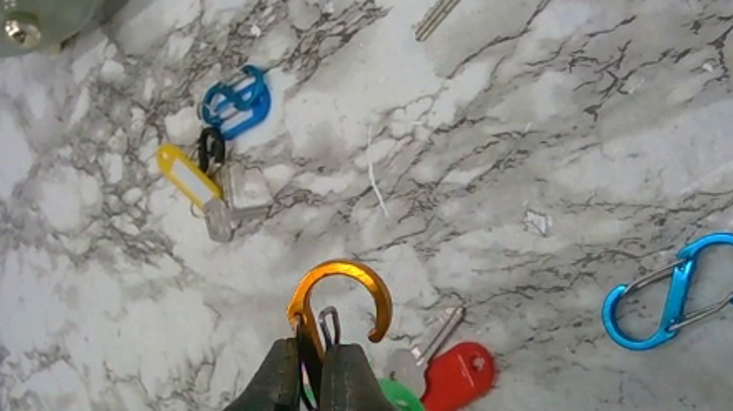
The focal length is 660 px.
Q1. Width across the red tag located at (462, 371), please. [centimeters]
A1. approximately 2.2cm

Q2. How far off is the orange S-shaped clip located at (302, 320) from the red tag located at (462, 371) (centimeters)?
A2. approximately 13.0cm

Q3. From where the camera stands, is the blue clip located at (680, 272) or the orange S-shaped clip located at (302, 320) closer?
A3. the orange S-shaped clip

